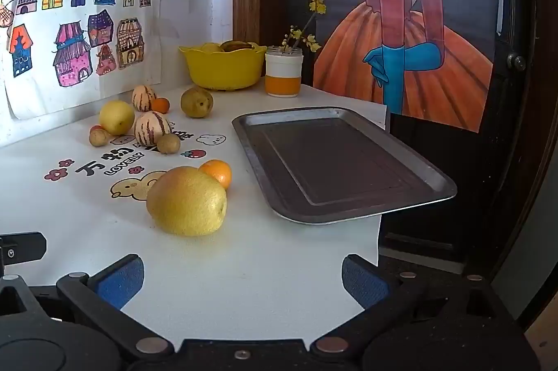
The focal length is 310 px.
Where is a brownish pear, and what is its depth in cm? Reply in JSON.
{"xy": [197, 102], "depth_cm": 48.7}
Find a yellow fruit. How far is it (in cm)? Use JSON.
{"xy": [117, 117], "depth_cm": 41.6}
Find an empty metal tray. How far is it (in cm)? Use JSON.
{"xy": [338, 163], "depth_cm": 35.2}
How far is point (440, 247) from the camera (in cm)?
101.7
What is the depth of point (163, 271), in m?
0.210
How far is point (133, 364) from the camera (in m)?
0.049
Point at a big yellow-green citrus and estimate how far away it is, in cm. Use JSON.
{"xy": [187, 201], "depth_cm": 21.6}
